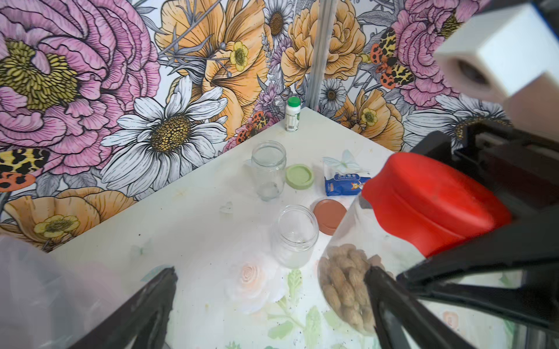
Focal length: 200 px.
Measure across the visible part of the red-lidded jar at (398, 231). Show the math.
Real span ≈ 13.3 cm
Edges: (323, 293), (466, 176)
Span in the image = √((466 − 323)² + (293 − 176)²) = 185 px
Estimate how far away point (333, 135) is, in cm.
70.1
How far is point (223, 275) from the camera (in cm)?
38.8
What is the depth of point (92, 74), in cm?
33.4
